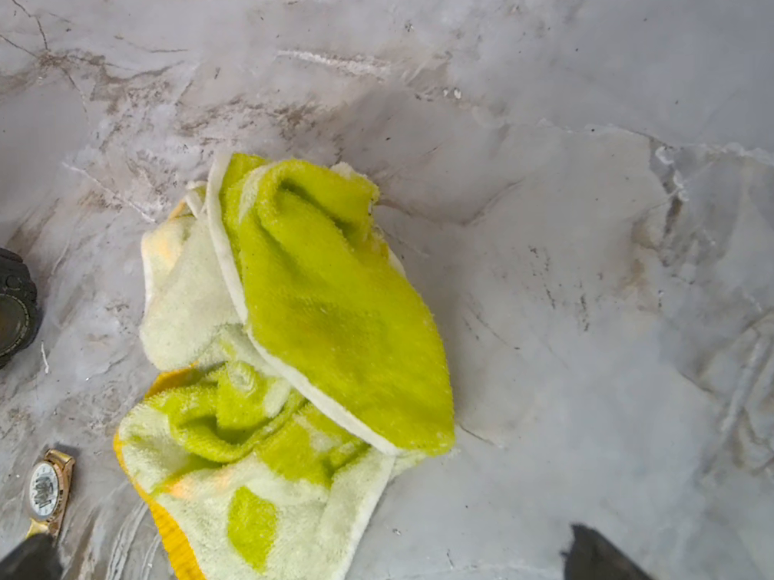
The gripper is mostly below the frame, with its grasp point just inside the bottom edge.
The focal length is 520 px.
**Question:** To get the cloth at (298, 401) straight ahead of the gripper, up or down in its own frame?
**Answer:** Shift down.

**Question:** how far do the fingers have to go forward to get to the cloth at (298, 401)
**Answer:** Looks like 11.8 cm.

